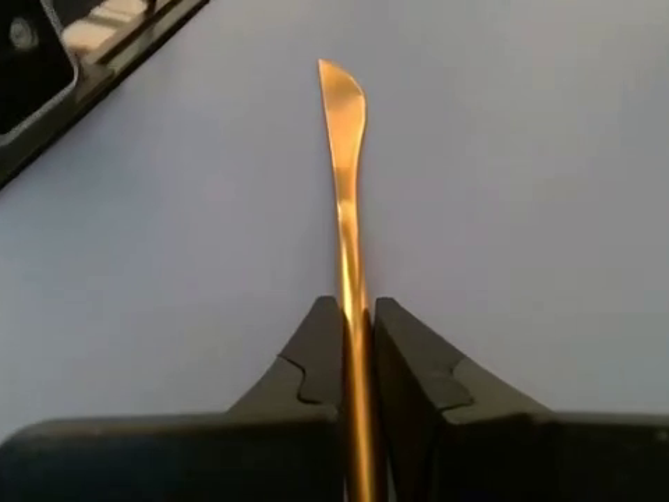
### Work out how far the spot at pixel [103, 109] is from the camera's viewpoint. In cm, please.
About 16.8 cm

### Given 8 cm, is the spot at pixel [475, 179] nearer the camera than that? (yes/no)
No

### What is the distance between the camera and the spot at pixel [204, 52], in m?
About 0.192 m

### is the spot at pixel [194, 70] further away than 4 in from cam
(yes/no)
Yes

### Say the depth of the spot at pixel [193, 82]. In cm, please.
About 18.0 cm

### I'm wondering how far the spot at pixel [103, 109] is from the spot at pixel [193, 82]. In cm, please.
About 3.6 cm

